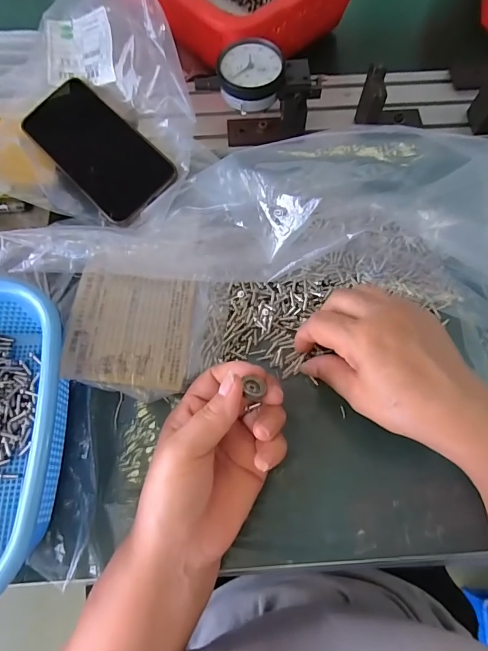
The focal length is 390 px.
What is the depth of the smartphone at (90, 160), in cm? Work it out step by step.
Edges: (48, 96), (151, 203)
Physical span parallel to the image plane ≈ 14.0 cm
Span in pixels = sqrt((151 - 48)^2 + (203 - 96)^2) = 149 px
Distance = focal length * physical span / span in pixels = 390 * 14.0 / 149 = 36.6 cm
